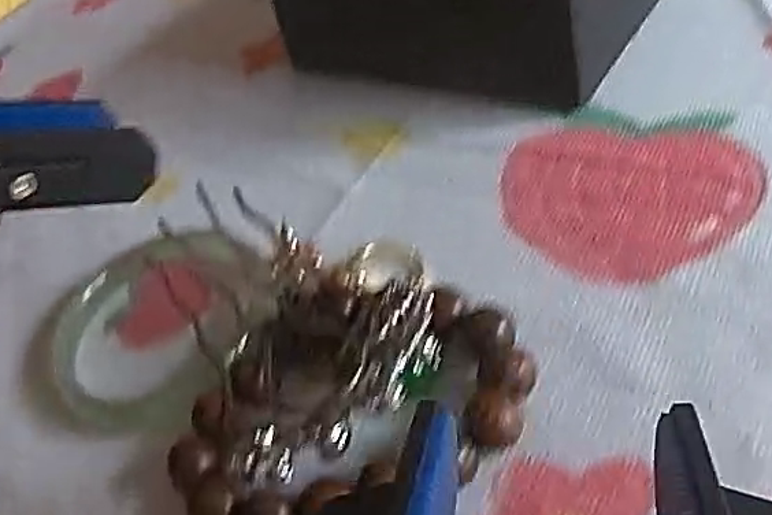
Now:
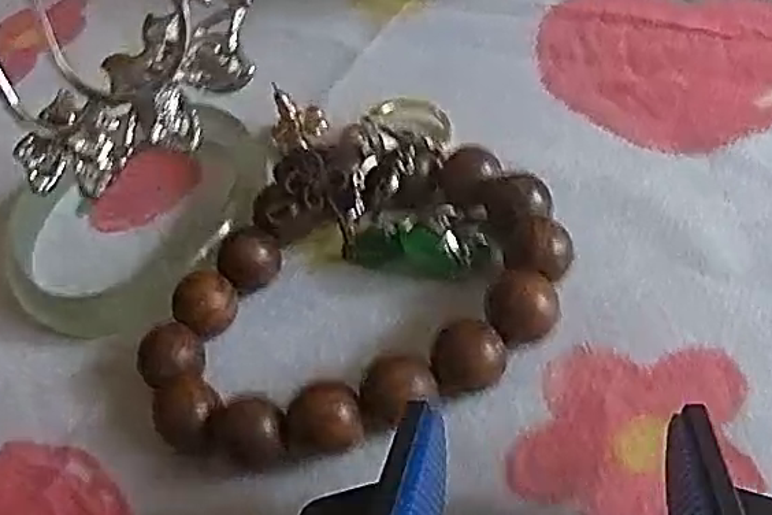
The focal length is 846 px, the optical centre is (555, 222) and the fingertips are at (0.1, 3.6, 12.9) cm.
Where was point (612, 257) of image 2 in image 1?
[555, 381]
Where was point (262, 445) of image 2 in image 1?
out of view
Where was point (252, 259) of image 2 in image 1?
[255, 381]
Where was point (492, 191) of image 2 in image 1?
[462, 325]
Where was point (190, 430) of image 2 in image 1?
out of view
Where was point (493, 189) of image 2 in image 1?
[464, 324]
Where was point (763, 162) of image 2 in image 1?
[691, 291]
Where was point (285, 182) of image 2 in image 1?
[284, 315]
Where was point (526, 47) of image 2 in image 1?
[491, 187]
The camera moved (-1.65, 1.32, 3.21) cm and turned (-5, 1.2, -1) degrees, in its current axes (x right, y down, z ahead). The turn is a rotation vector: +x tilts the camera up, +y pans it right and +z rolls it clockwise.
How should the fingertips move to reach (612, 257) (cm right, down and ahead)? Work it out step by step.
In image 1: (555, 381)
Lens distortion: small
Corrected for the turn = (555, 381) rotated by (5, -1.2, 1) degrees = (535, 305)
Shift in x = 535 - 612 = -77 px
Pixels from centre = 535 - 555 = -20 px
Depth = (focal length * move right - pixels from centre * move ahead) / shift = (846 * (-1.65) - (-20) * 3.21) / (-77) = (-1395.9 - (-64.2)) / (-77) = -1331.7 / (-77) = 17.3 cm
Right of the camera = (x - centre x) * depth / focal length = (612 - 555) * 17.3 / 846 = 1.2 cm
Down from the camera = (y - centre y) * depth / focal length = (257 - 222) * 17.3 / 846 = 0.7 cm
From the fingertips = (right, down, depth) - fingertips = (1.2, 0.7, 17.3) - (0.1, 3.6, 12.9) = (1.1, -2.9, 4.4) cm
Between the fingers? no
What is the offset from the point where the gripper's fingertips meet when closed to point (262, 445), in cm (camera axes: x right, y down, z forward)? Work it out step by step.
In image 1: out of view, so can't triangulate
Depth by eye ~ 13.9 cm
Right of the camera ~ -5.2 cm
Down from the camera ~ 3.9 cm
From the fingertips = (right, down, depth) - fingertips = (-5.2, 3.9, 13.9) - (0.1, 3.6, 12.9) = (-5.3, 0.3, 1.0) cm
Between the fingers? no
